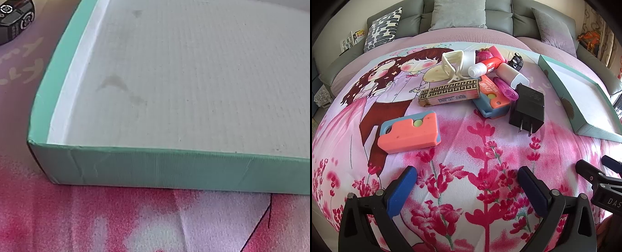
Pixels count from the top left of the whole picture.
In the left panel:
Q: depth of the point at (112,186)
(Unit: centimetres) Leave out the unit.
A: 12.2
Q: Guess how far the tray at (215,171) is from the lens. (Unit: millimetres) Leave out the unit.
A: 109
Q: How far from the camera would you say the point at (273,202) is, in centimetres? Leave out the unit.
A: 11.9
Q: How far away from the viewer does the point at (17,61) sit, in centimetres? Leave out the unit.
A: 19.7
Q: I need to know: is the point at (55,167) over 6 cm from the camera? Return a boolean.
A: true
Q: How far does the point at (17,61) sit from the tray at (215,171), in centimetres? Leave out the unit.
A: 17.1
